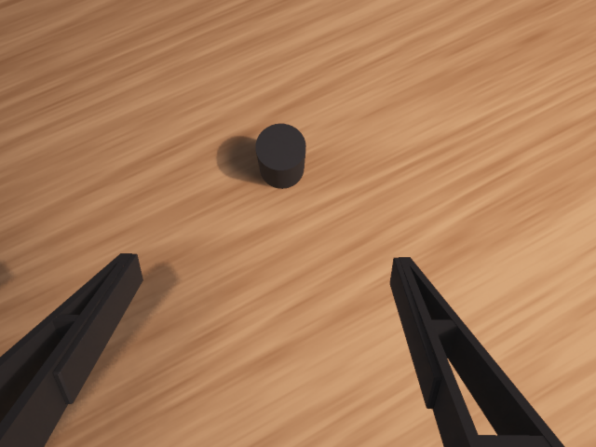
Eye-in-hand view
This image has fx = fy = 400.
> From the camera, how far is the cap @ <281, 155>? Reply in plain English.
About 8.1 inches.
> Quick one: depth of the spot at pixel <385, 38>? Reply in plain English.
Close to 10.1 inches.
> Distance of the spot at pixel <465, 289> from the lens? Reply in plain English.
8.7 inches.
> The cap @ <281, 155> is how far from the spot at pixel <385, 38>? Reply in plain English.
Approximately 4.7 inches.
